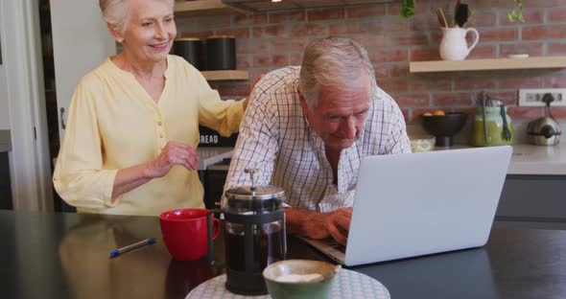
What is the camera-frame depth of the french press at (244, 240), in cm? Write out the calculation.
Edges: (247, 168), (247, 295)
Real span across the line of sight ≈ 22.4 cm
Span in pixels = 295 − 168 = 127 px
Focal length ≈ 550 px
Distance = focal length × real span / span in pixels = 550 × 22.4 / 127 = 97.0 cm
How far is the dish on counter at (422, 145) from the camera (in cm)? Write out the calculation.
Edges: (410, 145), (435, 142)
Real span across the line of sight ≈ 11.5 cm
Span in pixels = √((435 − 410)² + (145 − 142)²) = 25 px
Distance = focal length × real span / span in pixels = 550 × 11.5 / 25 = 253.0 cm
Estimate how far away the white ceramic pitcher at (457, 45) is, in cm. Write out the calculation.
Edges: (440, 43), (477, 43)
Real span across the line of sight ≈ 18.4 cm
Span in pixels = 477 − 440 = 37 px
Distance = focal length × real span / span in pixels = 550 × 18.4 / 37 = 273.5 cm
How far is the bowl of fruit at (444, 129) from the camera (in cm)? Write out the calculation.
Edges: (421, 118), (467, 118)
Real span across the line of sight ≈ 23.3 cm
Span in pixels = 467 − 421 = 46 px
Distance = focal length × real span / span in pixels = 550 × 23.3 / 46 = 278.6 cm
